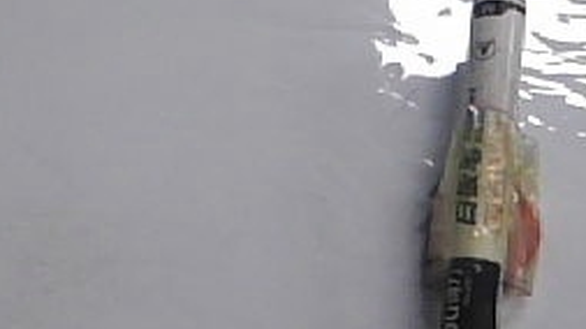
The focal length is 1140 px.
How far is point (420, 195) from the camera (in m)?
0.320
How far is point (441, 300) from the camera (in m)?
0.308
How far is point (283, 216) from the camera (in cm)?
31.6
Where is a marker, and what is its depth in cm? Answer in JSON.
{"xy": [485, 140], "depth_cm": 29.9}
